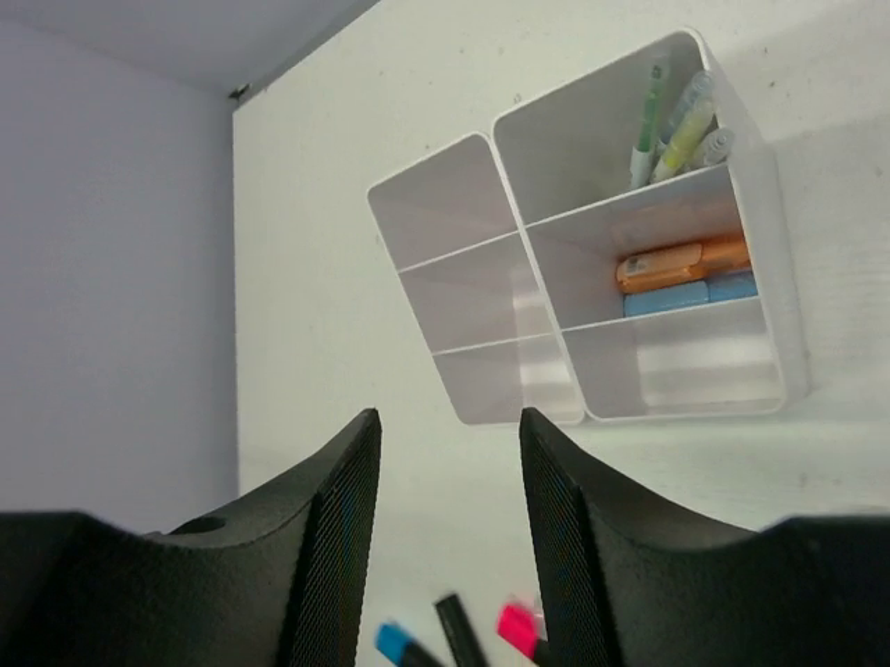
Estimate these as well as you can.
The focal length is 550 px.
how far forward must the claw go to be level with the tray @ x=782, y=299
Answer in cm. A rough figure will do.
9

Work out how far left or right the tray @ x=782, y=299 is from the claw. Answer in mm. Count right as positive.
147

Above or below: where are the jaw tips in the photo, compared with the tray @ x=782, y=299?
below

